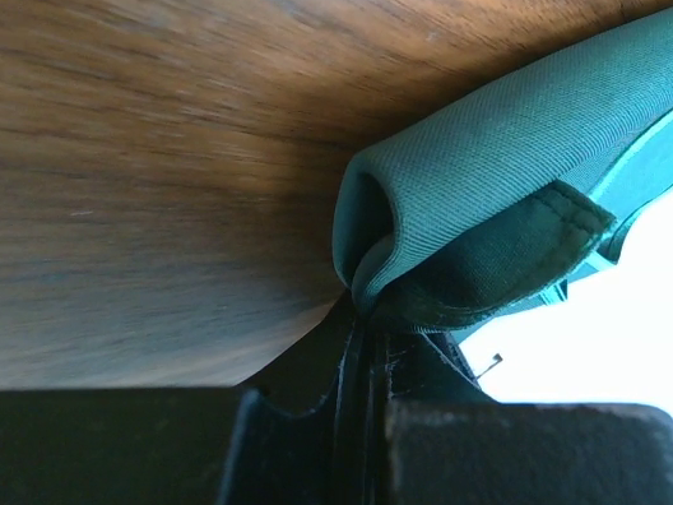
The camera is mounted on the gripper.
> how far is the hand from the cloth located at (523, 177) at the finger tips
7.3 centimetres
